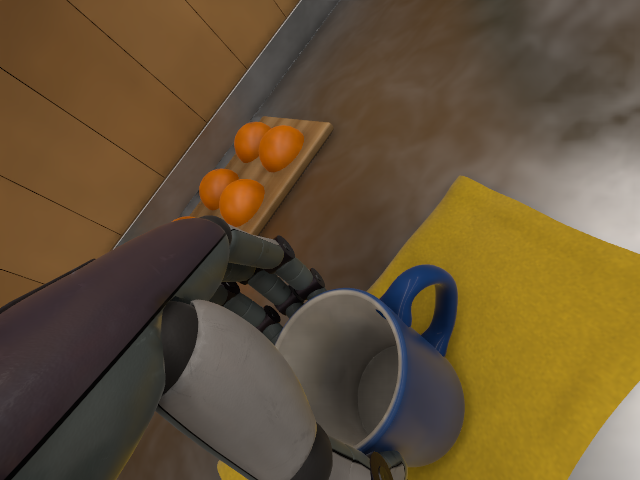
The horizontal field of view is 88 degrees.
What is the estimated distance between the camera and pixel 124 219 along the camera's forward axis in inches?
23.28

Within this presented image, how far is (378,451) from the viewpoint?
0.449 feet

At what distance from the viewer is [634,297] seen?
17.9 cm

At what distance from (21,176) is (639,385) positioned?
70.7 cm

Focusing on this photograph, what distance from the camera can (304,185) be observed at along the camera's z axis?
434 mm

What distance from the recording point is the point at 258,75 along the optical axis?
0.635 meters

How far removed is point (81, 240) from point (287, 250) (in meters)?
0.545

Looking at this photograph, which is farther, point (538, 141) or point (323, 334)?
point (538, 141)

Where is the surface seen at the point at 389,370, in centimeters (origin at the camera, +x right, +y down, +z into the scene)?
(4.8, 9.1, 23.1)

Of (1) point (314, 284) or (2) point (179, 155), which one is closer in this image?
(1) point (314, 284)

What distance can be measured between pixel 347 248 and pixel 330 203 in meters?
0.073

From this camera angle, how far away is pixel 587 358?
178 mm

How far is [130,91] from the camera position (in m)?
0.536

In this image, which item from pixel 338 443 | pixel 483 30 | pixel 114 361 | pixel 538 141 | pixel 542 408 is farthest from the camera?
pixel 483 30

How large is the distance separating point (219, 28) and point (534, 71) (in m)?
0.513

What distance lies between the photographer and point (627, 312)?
0.177 m

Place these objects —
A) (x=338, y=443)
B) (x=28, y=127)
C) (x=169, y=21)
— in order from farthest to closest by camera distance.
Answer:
(x=169, y=21), (x=28, y=127), (x=338, y=443)

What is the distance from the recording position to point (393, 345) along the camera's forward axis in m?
0.238

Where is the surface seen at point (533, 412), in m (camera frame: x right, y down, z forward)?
(0.116, 0.094, 0.180)

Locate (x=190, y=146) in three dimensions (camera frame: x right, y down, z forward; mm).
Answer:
(-237, -171, 606)

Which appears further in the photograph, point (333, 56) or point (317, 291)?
point (333, 56)

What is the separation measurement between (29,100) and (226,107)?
0.285m

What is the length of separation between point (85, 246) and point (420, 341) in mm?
607
